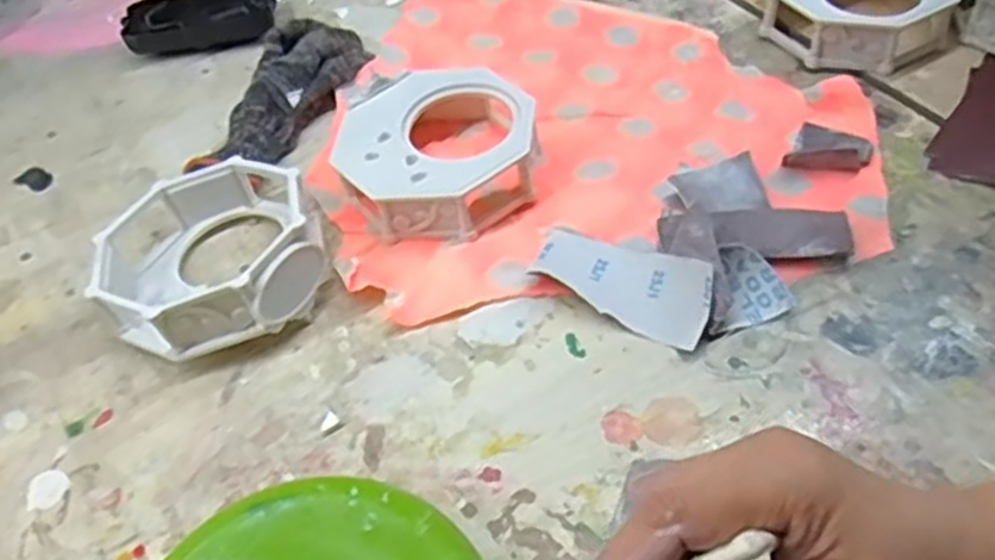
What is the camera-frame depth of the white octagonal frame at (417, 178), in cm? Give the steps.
Edges: (330, 152), (536, 152)
Real size across the view ~ 12.2 cm
Size in the image = 536 - 330 = 206 px
Focal length ~ 870 px
Depth = focal length * real size / size in the image = 870 * 12.2 / 206 = 51.5 cm
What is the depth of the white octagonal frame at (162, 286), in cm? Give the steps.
Edges: (84, 294), (320, 217)
Real size across the view ~ 13.5 cm
Size in the image = sqrt((320 - 84)**2 + (294 - 217)**2) = 248 px
Depth = focal length * real size / size in the image = 870 * 13.5 / 248 = 47.4 cm
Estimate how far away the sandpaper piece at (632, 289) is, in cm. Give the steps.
Edges: (540, 249), (711, 310)
Real size across the view ~ 9.4 cm
Size in the image = sqrt((711 - 540)**2 + (310 - 249)**2) = 182 px
Depth = focal length * real size / size in the image = 870 * 9.4 / 182 = 44.9 cm
